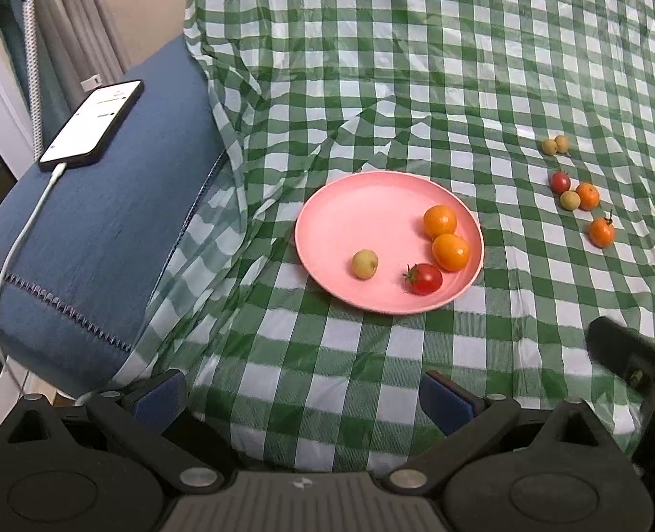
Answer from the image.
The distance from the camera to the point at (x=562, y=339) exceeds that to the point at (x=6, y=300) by 113 mm.
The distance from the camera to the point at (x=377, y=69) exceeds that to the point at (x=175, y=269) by 216 mm.
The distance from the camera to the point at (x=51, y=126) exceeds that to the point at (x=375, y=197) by 178 mm.
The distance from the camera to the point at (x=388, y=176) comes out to 420 mm.
